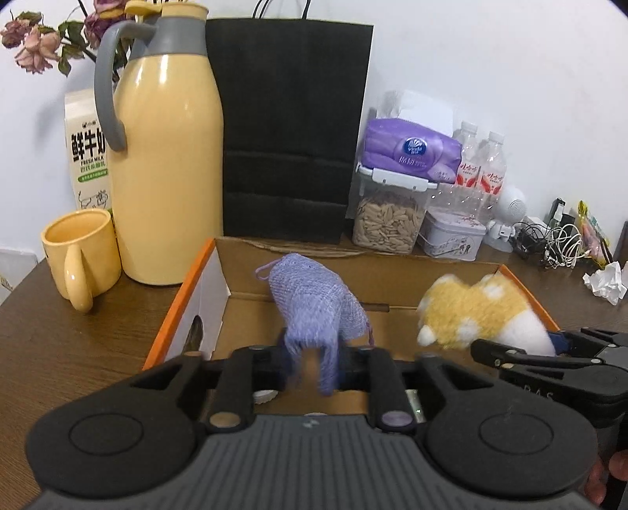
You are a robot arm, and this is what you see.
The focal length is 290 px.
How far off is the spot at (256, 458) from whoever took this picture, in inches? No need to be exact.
About 2 inches
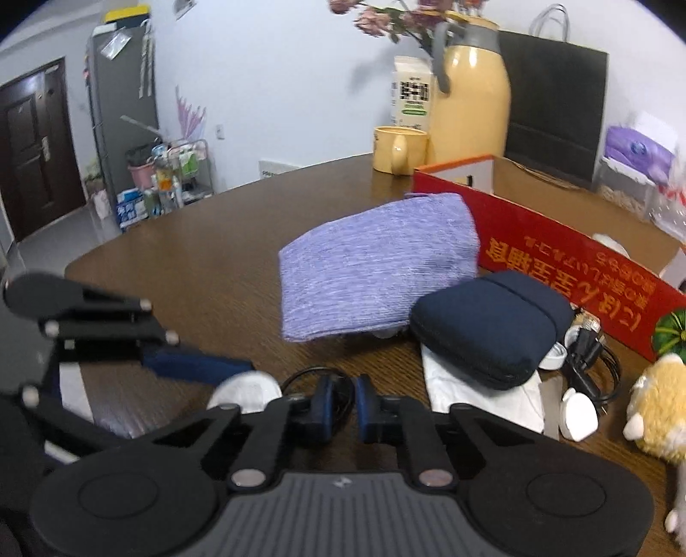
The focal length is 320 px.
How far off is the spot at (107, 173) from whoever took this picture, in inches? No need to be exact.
About 74 inches
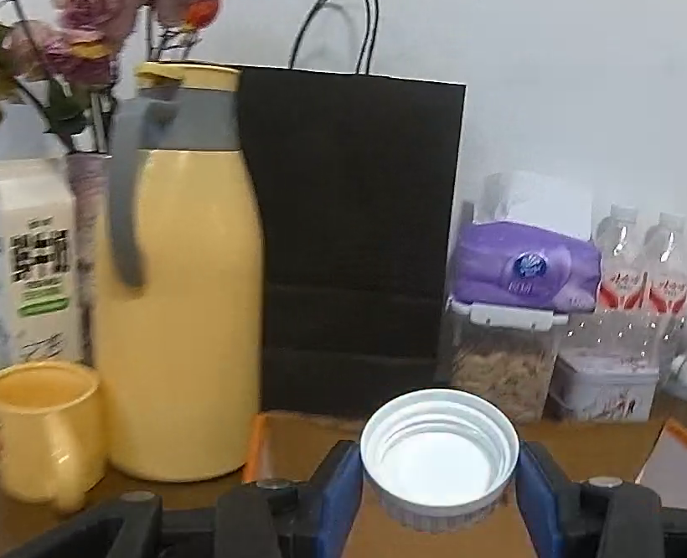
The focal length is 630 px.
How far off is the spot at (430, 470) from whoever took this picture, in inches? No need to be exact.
About 5 inches
